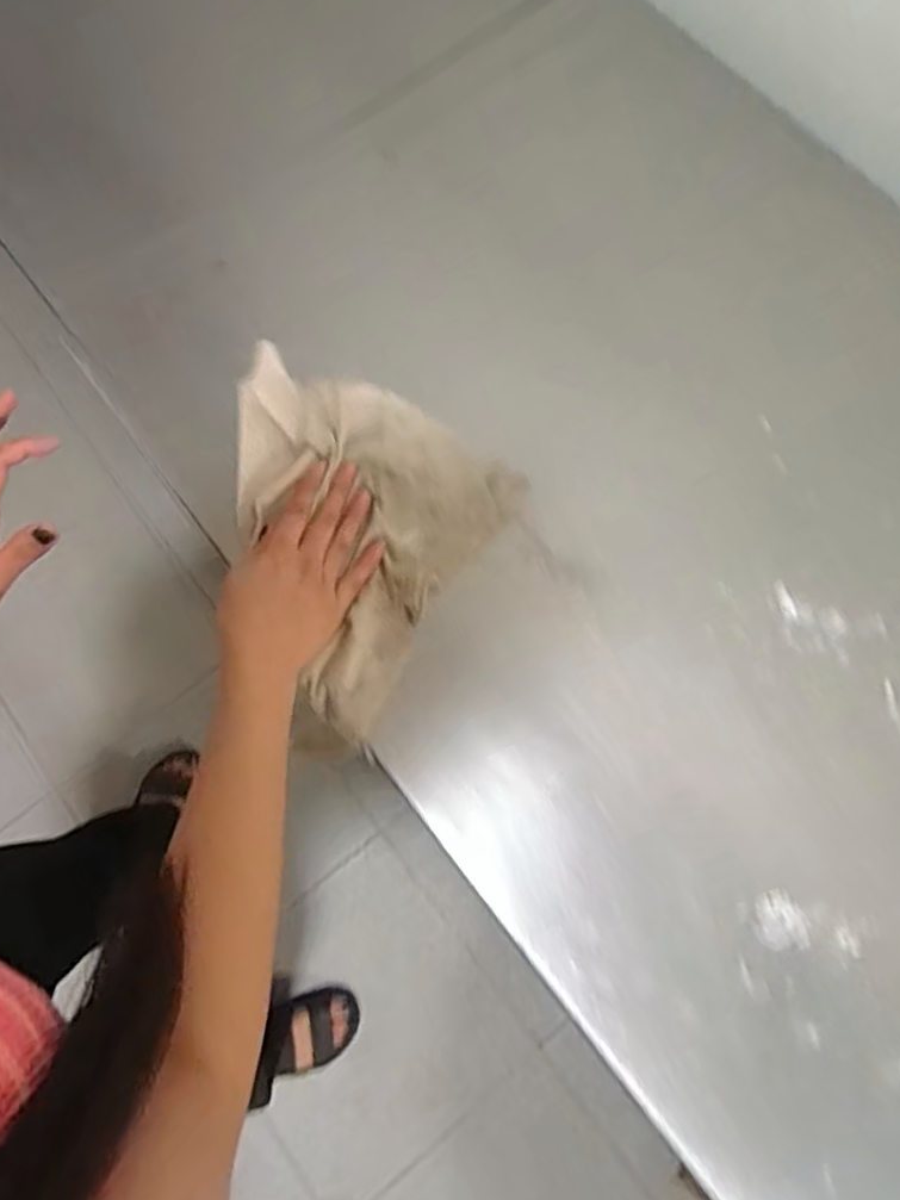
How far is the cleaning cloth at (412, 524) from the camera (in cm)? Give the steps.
Edges: (500, 461), (326, 729)
Physical span ≈ 22.9 cm
Apparent span = √((500 - 326)² + (729 - 461)²) = 320 px
Focal length ≈ 730 px
Depth = focal length · physical span / apparent span = 730 · 22.9 / 320 = 52.2 cm
